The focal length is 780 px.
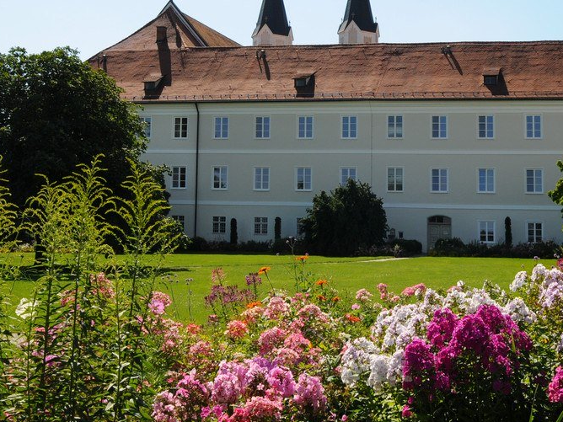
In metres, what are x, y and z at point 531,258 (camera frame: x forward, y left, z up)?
(33.93, -11.10, -2.11)

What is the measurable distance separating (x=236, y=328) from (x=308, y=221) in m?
33.3

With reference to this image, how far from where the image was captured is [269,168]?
4341 centimetres

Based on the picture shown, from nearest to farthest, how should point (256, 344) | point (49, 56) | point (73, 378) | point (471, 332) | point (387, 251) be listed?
point (73, 378) < point (471, 332) < point (256, 344) < point (49, 56) < point (387, 251)

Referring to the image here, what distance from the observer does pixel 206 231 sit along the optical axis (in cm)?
4413

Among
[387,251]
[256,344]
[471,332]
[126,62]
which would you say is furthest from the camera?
[126,62]

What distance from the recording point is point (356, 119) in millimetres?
42029

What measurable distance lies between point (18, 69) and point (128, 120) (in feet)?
15.0

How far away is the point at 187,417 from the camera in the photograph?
4.33 meters

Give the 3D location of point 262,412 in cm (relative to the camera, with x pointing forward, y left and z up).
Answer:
(386, 9, -97)

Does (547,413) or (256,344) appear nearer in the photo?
(547,413)

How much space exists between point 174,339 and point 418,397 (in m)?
2.26

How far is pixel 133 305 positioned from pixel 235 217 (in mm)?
39884

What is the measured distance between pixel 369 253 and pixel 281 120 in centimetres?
998

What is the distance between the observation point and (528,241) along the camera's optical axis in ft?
129

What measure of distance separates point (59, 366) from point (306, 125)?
130 feet

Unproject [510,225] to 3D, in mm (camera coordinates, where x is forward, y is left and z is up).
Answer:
(39507, -11832, -756)

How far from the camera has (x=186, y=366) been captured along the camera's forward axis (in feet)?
18.5

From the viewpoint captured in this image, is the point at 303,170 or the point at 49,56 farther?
the point at 303,170

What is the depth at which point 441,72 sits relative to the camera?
4209 centimetres

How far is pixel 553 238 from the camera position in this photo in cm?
3880

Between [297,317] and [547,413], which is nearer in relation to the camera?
[547,413]

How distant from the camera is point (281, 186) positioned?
142 ft
